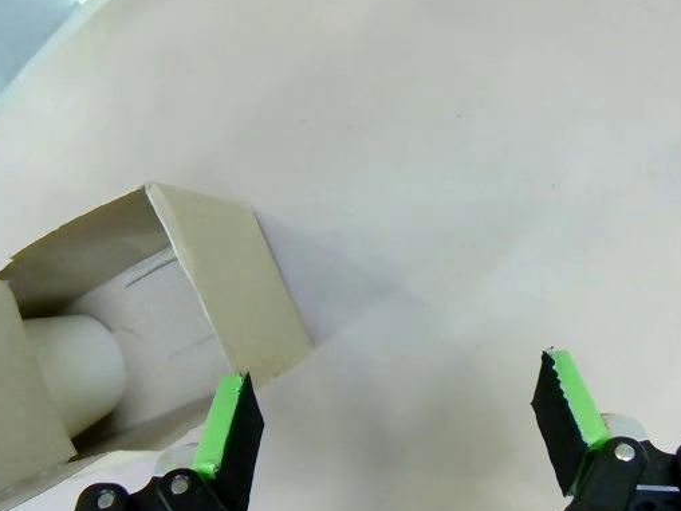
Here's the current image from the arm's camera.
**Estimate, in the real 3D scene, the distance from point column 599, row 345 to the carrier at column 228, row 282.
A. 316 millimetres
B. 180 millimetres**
B

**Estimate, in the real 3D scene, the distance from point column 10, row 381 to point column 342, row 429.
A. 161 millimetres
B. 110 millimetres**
A

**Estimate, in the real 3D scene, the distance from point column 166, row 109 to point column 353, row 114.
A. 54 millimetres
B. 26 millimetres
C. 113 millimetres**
C

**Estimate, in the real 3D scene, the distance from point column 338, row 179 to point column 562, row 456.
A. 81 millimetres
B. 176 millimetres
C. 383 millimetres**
B

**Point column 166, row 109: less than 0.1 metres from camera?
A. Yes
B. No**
B

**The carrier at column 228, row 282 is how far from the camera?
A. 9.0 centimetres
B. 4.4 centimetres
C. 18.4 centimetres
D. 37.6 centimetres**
C

